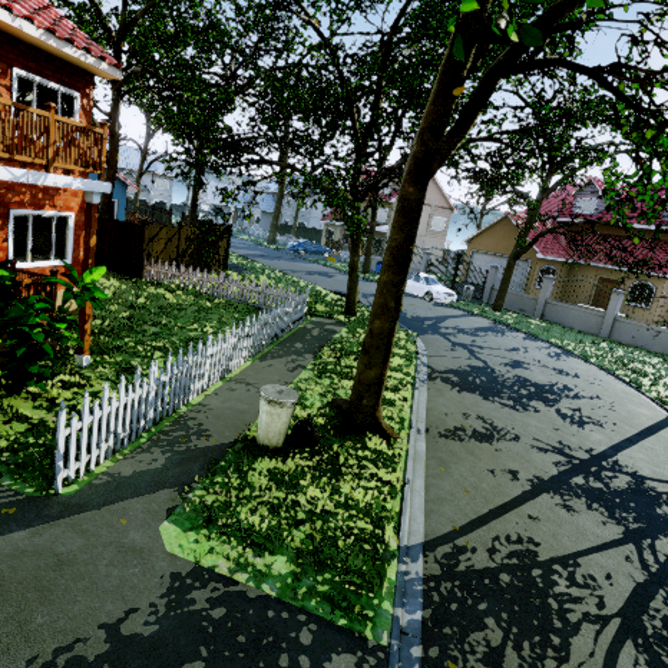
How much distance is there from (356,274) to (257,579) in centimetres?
1521

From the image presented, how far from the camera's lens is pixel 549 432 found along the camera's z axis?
11101 millimetres

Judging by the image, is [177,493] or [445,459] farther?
[445,459]

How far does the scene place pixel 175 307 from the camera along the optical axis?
14.9 m

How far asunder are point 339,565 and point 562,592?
2755 millimetres

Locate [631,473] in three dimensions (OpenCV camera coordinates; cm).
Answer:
(573, 268, 977)

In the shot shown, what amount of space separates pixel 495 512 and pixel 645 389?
11.7 metres

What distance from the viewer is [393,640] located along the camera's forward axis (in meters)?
4.88

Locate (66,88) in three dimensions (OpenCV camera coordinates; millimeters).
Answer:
(-6551, -6026, 10288)

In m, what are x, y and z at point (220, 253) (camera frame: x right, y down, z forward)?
(-6.38, -4.53, 24.73)

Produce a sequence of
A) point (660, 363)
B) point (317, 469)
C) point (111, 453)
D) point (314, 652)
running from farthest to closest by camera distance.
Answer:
point (660, 363) → point (317, 469) → point (111, 453) → point (314, 652)

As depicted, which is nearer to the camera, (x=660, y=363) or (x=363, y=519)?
(x=363, y=519)

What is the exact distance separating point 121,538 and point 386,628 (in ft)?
9.90

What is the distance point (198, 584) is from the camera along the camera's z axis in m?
4.81

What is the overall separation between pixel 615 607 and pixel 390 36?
51.5ft

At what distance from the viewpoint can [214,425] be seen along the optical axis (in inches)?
317

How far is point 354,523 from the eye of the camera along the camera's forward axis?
6403 millimetres

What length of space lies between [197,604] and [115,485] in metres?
2.17

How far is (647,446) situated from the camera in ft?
37.4

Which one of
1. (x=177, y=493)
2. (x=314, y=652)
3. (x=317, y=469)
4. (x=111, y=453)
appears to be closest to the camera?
(x=314, y=652)

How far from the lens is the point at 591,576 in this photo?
6.47 metres

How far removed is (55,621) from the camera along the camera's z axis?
13.2 feet

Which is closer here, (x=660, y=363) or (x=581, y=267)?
(x=660, y=363)
